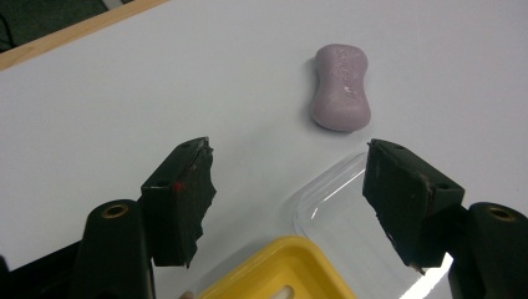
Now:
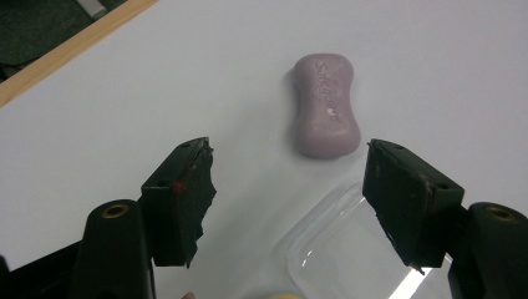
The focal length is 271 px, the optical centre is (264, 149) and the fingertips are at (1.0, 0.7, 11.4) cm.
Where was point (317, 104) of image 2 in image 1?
[336, 82]
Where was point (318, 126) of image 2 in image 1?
[335, 99]
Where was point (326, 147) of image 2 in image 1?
[341, 118]
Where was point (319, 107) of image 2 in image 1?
[337, 84]
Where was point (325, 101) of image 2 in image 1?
[343, 80]
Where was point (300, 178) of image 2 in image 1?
[313, 146]
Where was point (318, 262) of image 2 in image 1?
[326, 216]
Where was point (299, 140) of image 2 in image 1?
[316, 110]
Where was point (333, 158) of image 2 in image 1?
[345, 132]
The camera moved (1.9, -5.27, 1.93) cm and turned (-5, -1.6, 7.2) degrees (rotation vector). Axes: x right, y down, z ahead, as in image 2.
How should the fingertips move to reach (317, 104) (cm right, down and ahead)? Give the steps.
Match in image 1: (336, 82)
Lens distortion: small
Without the rotation = (336, 82) rotated by (5, 1.6, -7.2) degrees = (335, 46)
Parallax in y = 46 - 104 = -58 px
Pixels from centre = 46 - 149 = -103 px
Depth = (focal length · move down - pixels from centre · move ahead) / parallax = (271 · (-5.27) - (-103) · 1.93) / (-58) = (-1428.17 - (-198.79)) / (-58) = -1229.38 / (-58) = 21.2 cm
Right of the camera = (x - centre x) · depth / focal length = (317 - 264) · 21.2 / 271 = 4.1 cm
Down from the camera = (y - centre y) · depth / focal length = (104 - 149) · 21.2 / 271 = -3.5 cm
From the fingertips = (right, down, depth) - fingertips = (4.1, -3.5, 21.2) - (1.0, 0.7, 11.4) = (3.1, -4.2, 9.8) cm
Between the fingers? no
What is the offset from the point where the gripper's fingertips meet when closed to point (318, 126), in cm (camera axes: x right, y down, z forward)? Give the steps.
Match in image 1: (335, 99)
Lens distortion: small
Without the rotation = (335, 99) rotated by (5, 1.6, -7.2) degrees = (336, 64)
Parallax in y = 64 - 126 = -62 px
Pixels from centre = 64 - 149 = -85 px
Depth = (focal length · move down - pixels from centre · move ahead) / parallax = (271 · (-5.27) - (-85) · 1.93) / (-62) = (-1428.17 - (-164.05)) / (-62) = -1264.12 / (-62) = 20.4 cm
Right of the camera = (x - centre x) · depth / focal length = (318 - 264) · 20.4 / 271 = 4.1 cm
Down from the camera = (y - centre y) · depth / focal length = (126 - 149) · 20.4 / 271 = -1.7 cm
From the fingertips = (right, down, depth) - fingertips = (4.1, -1.7, 20.4) - (1.0, 0.7, 11.4) = (3.1, -2.4, 9.0) cm
Between the fingers? no
